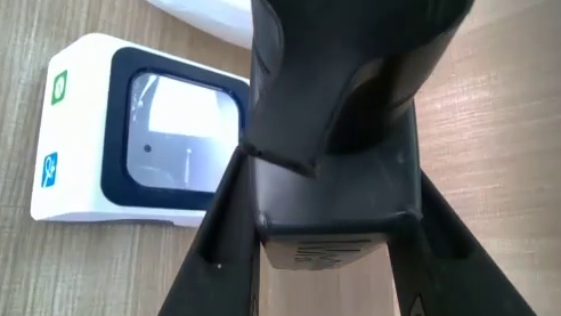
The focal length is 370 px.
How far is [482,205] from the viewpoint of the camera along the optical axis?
410 millimetres

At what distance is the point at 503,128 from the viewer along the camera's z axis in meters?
0.411

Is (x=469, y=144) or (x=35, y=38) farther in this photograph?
(x=469, y=144)

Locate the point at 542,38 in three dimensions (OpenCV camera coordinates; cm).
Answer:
(28.7, -13.1, 40.2)

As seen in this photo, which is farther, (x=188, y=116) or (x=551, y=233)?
(x=551, y=233)

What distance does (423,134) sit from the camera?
0.474 meters

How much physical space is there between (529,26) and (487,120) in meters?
0.112

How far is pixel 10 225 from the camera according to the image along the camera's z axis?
195 mm

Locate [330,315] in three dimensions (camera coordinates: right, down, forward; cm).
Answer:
(4.9, 15.7, 36.6)

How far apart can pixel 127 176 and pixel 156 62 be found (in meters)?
0.067

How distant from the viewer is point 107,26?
252 mm

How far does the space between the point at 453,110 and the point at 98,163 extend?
41.2 centimetres

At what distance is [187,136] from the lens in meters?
0.211

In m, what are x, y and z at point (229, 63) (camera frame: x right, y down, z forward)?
(-0.044, -0.082, 0.324)

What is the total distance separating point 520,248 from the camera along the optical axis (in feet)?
1.238

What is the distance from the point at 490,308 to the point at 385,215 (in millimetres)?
25

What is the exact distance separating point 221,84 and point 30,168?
11.8cm

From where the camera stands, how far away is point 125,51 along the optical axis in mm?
197

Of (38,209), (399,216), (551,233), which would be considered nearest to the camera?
(399,216)

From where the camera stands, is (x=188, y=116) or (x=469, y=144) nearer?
(x=188, y=116)

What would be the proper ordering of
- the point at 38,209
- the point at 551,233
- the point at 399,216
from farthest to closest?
the point at 551,233 > the point at 38,209 > the point at 399,216

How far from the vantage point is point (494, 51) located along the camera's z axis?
1.422ft

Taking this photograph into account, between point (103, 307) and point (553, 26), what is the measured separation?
1.626ft
